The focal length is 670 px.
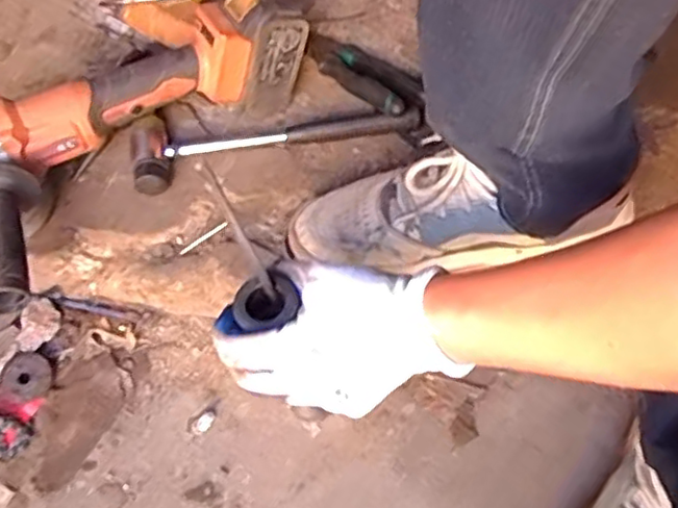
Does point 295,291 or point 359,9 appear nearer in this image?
point 295,291

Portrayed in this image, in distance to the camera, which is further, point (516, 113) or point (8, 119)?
point (8, 119)

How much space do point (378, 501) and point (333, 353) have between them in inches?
8.28

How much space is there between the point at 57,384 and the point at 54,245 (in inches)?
5.06

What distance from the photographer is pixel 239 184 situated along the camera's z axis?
63.9cm

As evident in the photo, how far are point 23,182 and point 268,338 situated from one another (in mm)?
299

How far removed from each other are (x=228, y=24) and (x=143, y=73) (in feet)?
0.29

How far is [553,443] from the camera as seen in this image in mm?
557

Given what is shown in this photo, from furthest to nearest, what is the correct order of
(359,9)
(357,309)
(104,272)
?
(359,9) → (104,272) → (357,309)

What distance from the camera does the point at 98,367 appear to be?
2.053ft

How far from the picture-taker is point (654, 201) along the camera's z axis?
2.010 feet

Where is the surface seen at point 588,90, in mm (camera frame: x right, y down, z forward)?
(128, -84, 341)

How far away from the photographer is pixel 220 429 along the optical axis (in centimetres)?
59.3

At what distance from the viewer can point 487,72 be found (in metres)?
0.33

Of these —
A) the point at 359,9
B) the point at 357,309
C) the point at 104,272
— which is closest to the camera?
the point at 357,309

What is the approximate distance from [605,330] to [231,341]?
20.9 cm

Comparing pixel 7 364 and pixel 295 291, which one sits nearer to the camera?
pixel 295 291

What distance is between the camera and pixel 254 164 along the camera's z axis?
649 mm

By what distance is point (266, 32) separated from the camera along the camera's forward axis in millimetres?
609

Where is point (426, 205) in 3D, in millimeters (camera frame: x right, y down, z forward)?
(65, -36, 497)

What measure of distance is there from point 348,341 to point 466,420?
223mm

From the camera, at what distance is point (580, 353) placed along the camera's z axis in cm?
31.5

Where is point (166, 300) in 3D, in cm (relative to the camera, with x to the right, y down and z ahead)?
(-15.9, 4.3, 62.5)
